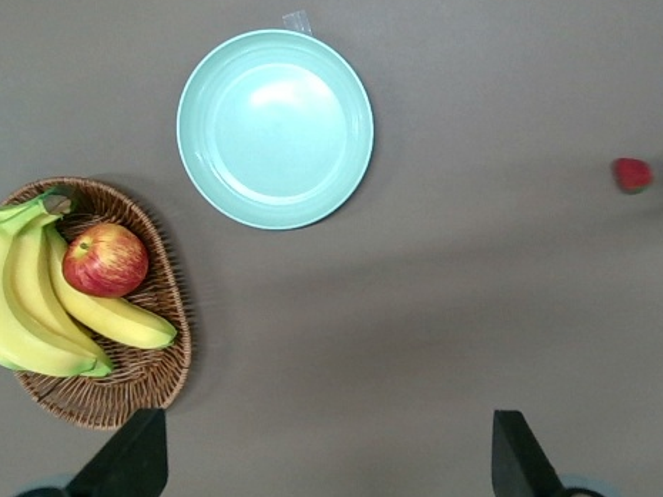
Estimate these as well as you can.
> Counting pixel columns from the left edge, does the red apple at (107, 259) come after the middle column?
no
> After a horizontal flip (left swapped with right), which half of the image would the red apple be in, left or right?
right
